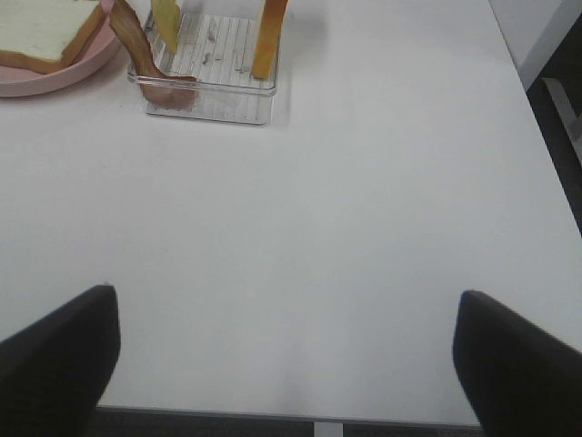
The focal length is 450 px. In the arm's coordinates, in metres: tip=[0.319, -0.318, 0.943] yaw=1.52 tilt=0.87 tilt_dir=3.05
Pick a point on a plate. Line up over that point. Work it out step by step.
Plate: at (19, 82)
Where the gripper would land: (267, 402)
Gap right in the image ≈ -0.228 m
Gap up in the image ≈ 0.261 m
Image right, in the arm's axes = (cos(yaw), sin(yaw)) = (cos(1.52), sin(1.52)) = (0.051, 0.999)
Image up, in the arm's axes = (-sin(yaw), cos(yaw)) = (-0.999, 0.051)
Move = gap right × image right + gap up × image up = -0.228 × (0.051, 0.999) + 0.261 × (-0.999, 0.051) = (-0.272, -0.214) m
Goal = tip + move = (0.319, -0.318) + (-0.272, -0.214) = (0.047, -0.532) m
Distance to move = √((-0.272)² + (-0.214)²) = 0.346 m
Lined up before the move (within 0.02 m)? 0.346 ≥ 0.02, so no
